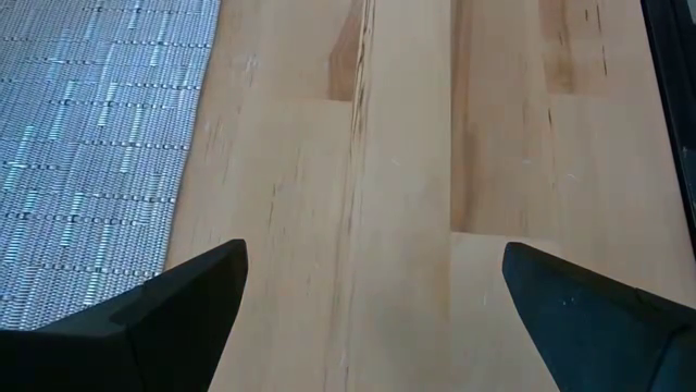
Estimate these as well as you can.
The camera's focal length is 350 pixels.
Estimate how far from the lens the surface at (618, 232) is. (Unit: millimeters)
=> That's 142 millimeters.
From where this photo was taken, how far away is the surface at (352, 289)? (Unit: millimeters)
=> It's about 138 millimeters away.
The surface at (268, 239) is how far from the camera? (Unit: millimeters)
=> Close to 144 millimeters.
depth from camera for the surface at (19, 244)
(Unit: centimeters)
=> Estimated at 14.4 centimeters.
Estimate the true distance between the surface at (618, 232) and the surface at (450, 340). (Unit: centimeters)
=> Somewhere around 8.3 centimeters.
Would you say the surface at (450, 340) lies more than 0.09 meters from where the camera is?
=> Yes
